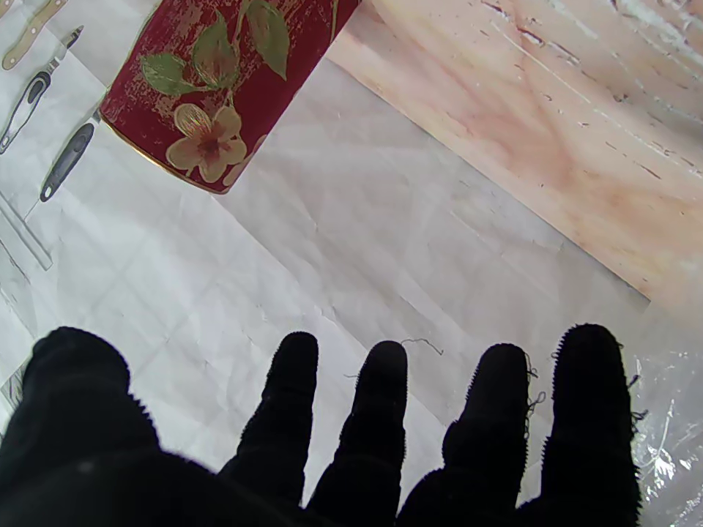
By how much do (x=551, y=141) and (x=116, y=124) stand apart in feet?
0.895

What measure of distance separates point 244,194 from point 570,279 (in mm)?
400

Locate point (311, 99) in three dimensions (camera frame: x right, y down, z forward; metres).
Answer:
(-0.051, -0.207, 0.511)

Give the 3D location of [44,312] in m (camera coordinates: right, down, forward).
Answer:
(-0.449, 0.072, 0.572)

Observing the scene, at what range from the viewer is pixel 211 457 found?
503 mm

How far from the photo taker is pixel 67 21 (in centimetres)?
60.0

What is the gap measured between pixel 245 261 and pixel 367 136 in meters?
0.217

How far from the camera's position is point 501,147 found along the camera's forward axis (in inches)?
13.66

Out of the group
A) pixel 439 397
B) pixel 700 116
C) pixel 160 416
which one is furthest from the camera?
pixel 160 416

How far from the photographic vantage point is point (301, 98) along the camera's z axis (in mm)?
513

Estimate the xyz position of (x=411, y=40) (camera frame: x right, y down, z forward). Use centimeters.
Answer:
(4.2, -15.7, 28.5)

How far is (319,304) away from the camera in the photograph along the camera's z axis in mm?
488

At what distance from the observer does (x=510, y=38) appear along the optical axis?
0.198 m

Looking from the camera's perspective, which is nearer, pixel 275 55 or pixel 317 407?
pixel 275 55

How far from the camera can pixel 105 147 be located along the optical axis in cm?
56.2

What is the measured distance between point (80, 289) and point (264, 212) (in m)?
0.300

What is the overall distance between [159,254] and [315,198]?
227 millimetres

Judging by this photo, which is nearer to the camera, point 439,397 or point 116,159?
point 439,397

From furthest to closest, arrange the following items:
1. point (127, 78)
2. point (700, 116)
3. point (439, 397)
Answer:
1. point (439, 397)
2. point (127, 78)
3. point (700, 116)

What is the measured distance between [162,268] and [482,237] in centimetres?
41.1

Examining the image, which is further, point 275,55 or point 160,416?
point 160,416

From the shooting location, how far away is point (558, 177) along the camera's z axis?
1.026ft

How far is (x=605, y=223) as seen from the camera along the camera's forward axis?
32.8cm
